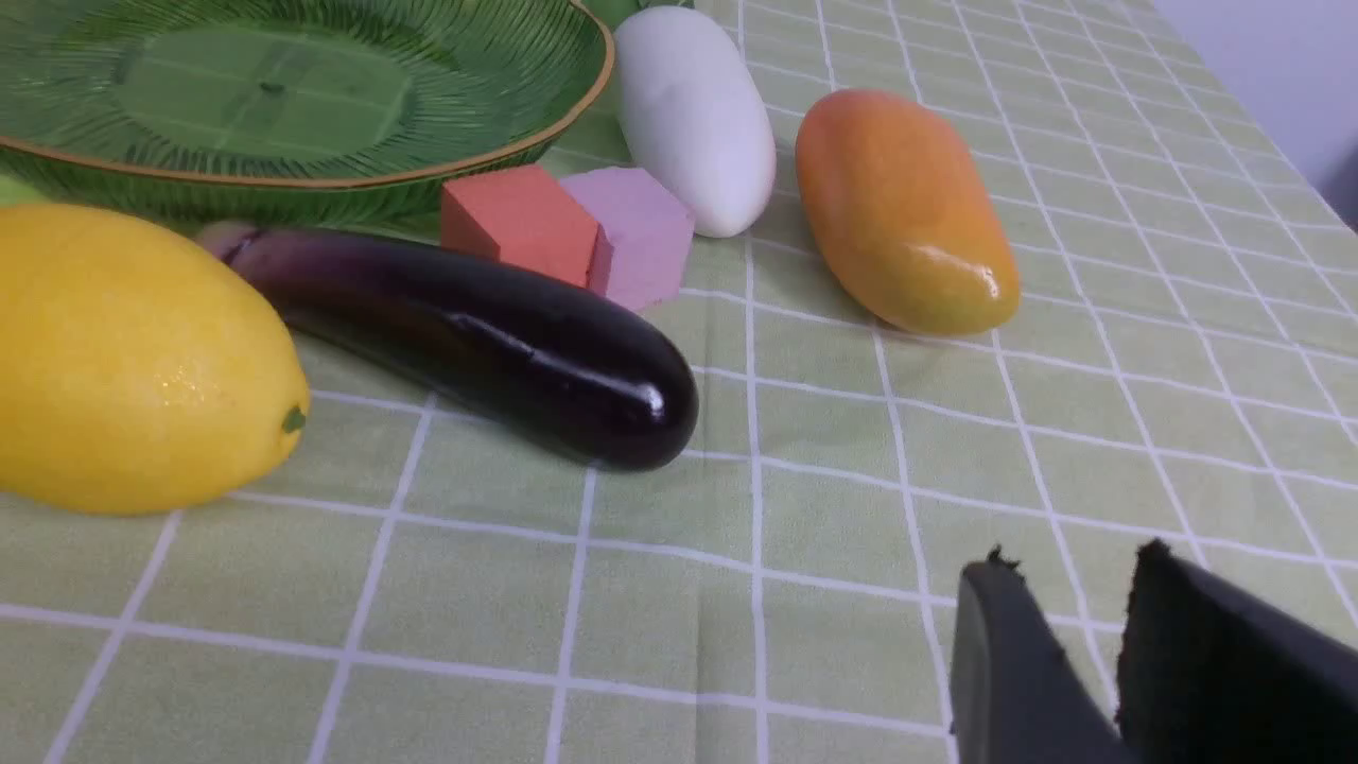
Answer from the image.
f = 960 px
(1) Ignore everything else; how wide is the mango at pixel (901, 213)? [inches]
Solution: 2.5 in
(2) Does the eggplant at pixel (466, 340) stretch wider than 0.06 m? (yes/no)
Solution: No
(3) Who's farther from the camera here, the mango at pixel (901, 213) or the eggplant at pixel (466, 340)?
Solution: The mango
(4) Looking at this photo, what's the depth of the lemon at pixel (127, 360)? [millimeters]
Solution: 190 mm
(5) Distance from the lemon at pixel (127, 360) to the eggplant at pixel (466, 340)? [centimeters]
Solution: 8.1 cm
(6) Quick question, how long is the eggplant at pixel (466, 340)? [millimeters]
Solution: 129 mm
